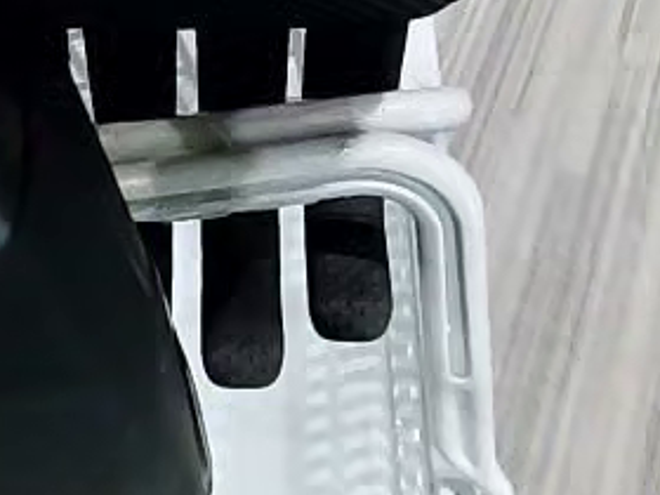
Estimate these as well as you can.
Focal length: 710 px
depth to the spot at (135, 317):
3 inches
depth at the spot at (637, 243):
32 inches
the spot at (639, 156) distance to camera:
34 inches
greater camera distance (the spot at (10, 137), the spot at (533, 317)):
the spot at (533, 317)
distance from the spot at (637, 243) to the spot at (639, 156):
5 inches
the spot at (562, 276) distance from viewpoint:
30 inches
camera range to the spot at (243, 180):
4 inches
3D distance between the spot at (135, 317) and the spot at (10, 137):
1 inch
